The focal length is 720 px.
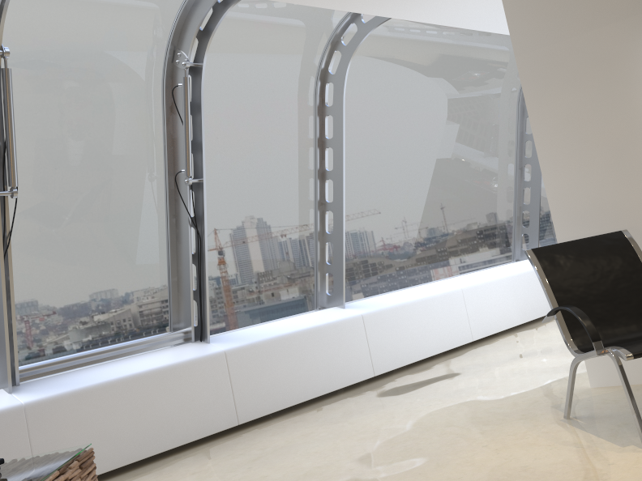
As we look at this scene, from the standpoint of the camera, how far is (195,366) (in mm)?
5363

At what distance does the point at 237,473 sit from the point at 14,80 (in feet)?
9.59

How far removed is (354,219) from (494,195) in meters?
2.47

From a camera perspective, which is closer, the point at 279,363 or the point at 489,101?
the point at 279,363

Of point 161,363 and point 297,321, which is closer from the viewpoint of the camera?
point 161,363

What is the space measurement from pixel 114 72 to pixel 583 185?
3.35 metres

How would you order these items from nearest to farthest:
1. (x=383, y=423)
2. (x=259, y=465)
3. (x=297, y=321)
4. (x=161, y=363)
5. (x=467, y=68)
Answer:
(x=259, y=465) → (x=383, y=423) → (x=161, y=363) → (x=297, y=321) → (x=467, y=68)

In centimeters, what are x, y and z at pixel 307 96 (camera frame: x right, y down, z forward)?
(-12, -132, 655)

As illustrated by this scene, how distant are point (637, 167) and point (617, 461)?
78.0 inches

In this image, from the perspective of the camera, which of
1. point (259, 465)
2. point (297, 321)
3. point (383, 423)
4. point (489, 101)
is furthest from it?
point (489, 101)

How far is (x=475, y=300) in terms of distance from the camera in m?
7.76

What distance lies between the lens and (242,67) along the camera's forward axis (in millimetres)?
5961

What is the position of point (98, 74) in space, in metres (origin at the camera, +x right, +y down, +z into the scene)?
(-1.60, -1.19, 5.13)

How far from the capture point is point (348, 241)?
714 cm

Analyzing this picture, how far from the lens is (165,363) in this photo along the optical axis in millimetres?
5236

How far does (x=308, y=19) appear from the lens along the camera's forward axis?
6.02 metres

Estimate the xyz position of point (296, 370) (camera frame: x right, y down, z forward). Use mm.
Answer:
(-205, 1076, 5983)

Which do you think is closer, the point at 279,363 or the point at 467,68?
the point at 279,363

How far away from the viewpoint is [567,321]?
389 centimetres

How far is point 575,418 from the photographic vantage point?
3.98m

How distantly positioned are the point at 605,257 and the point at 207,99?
331cm

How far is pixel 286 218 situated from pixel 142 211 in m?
1.48

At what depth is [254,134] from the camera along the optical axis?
6184mm
